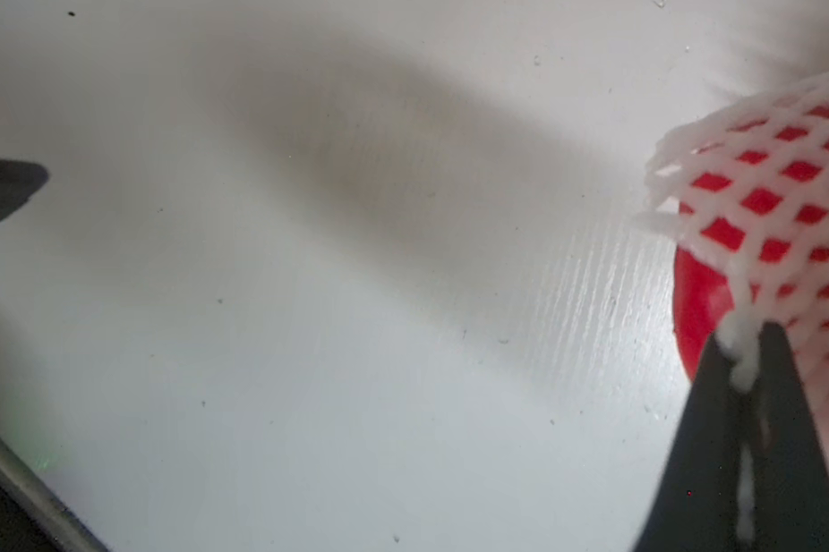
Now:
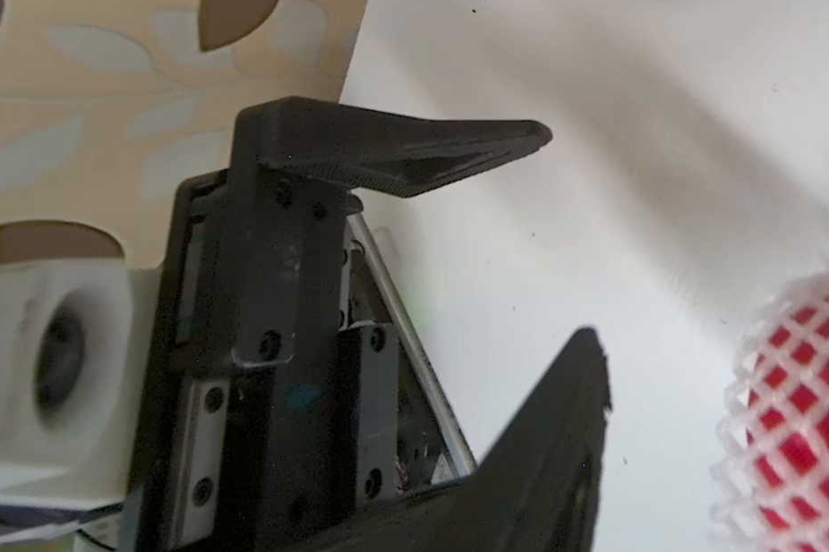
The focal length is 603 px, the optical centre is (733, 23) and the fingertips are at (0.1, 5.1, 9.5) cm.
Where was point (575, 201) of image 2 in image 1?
[273, 244]
